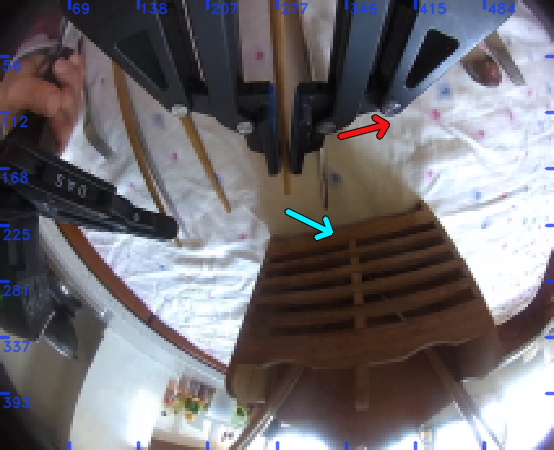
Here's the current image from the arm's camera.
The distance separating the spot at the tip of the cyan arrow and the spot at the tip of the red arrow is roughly 9.2 centimetres.
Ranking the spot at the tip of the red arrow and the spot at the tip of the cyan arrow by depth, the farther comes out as the spot at the tip of the cyan arrow.
